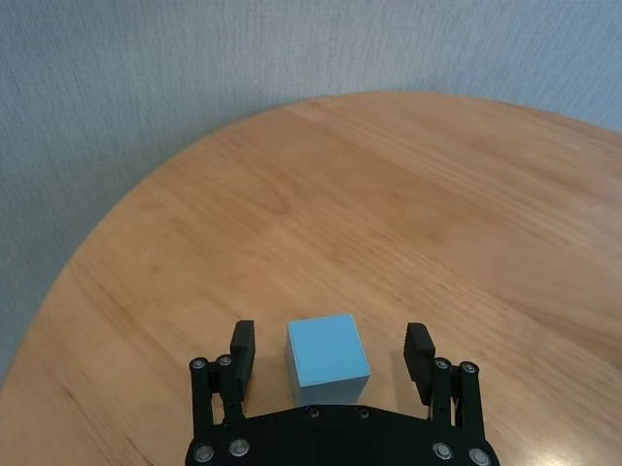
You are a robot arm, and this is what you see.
- Tell me whether the light blue block at pixel <327, 358> is closer to the camera than the spot at <210, 383>. Answer in JSON.
- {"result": false}
- How far apart, point to point, are the light blue block at pixel <327, 358> and the spot at <62, 257>? In metres, please. Answer in JSON.
- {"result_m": 0.369}
- What distance separates the spot at <472, 218> from the camera? In metres, please. Answer in JSON.
- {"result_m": 0.279}
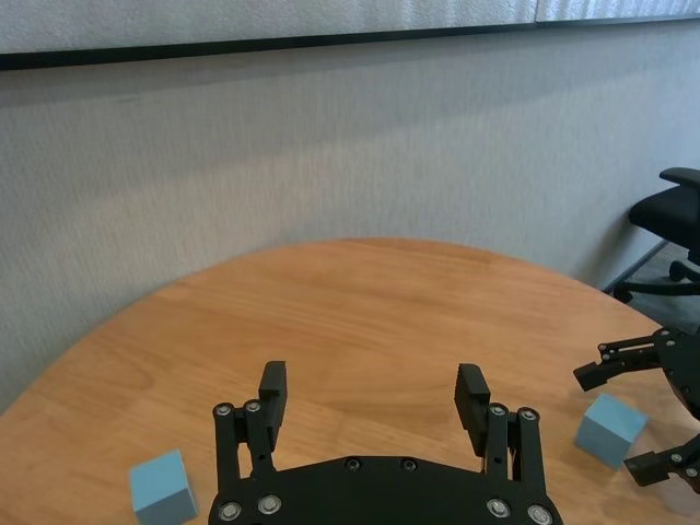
- Tell me whether the black office chair at pixel <672, 219> is closer to the camera than the spot at <581, 346>. Answer in JSON.
- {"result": false}
- How far apart, point to point, are the black office chair at pixel <672, 219> and the spot at <662, 488>? In metres, please. Answer in JSON.
- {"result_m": 1.455}
- What distance separates the spot at <20, 401> from the camera? In metres, please. Answer in JSON.
- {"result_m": 0.352}
